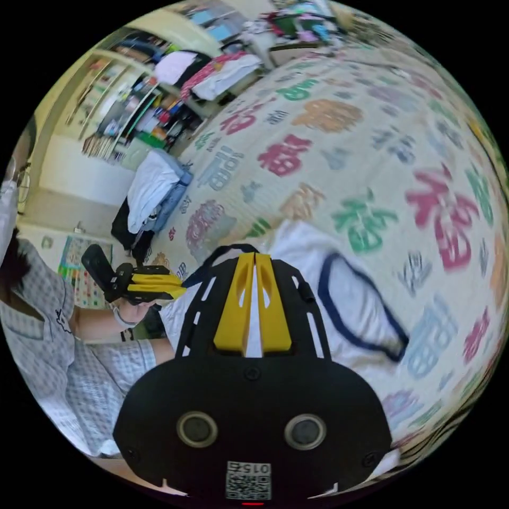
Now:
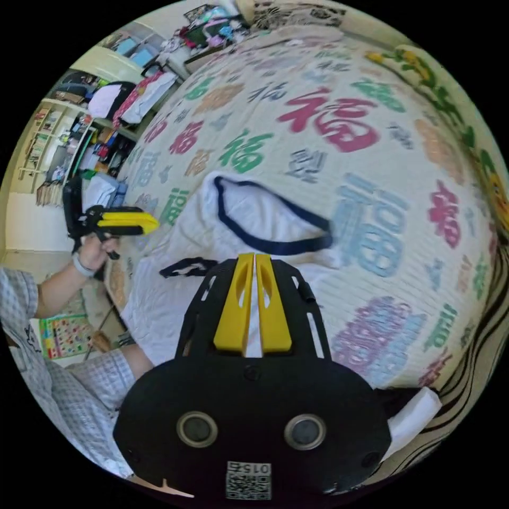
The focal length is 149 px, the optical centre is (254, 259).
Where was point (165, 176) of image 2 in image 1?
[249, 195]
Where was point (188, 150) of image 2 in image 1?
[288, 175]
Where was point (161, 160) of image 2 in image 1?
[246, 168]
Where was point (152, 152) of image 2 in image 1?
[232, 150]
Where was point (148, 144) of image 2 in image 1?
[227, 136]
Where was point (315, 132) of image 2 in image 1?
[432, 234]
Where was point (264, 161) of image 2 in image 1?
[382, 250]
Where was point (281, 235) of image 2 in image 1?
[370, 333]
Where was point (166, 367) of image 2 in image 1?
on the gripper
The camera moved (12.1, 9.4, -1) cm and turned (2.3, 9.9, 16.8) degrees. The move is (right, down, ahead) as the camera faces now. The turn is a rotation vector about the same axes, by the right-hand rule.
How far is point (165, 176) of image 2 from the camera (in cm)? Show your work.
Match in image 1: (249, 195)
Lens distortion: too large to triangulate
Depth ≈ 28.3 cm
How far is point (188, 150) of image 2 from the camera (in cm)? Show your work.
Match in image 1: (288, 175)
Lens distortion: too large to triangulate
Depth ≈ 26.0 cm
